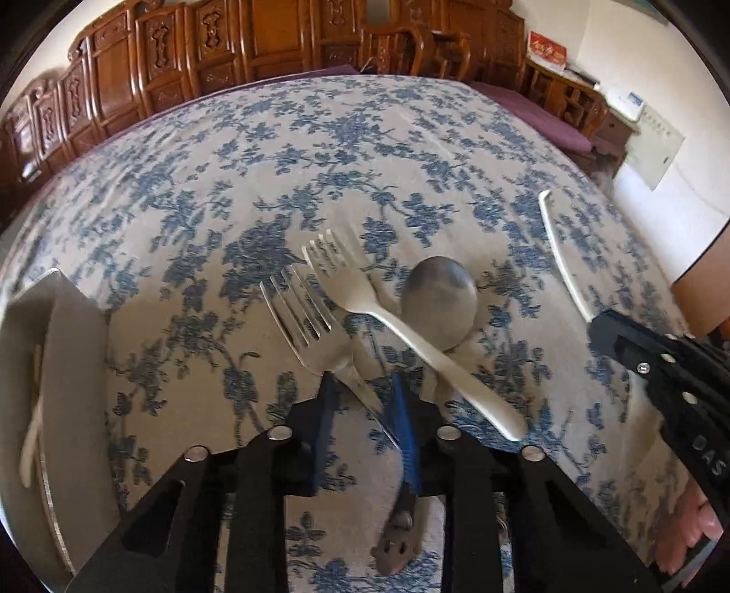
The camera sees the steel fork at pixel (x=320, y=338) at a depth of 5.6 in.
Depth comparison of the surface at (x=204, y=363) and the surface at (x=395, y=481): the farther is the surface at (x=204, y=363).
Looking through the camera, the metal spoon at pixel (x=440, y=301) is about 5.5 in away.
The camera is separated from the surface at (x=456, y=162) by 9.3 in.
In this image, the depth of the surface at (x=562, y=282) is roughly 6.7 in.
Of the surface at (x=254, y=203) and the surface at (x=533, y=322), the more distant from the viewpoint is the surface at (x=254, y=203).
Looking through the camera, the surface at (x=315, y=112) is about 11.2 in away.
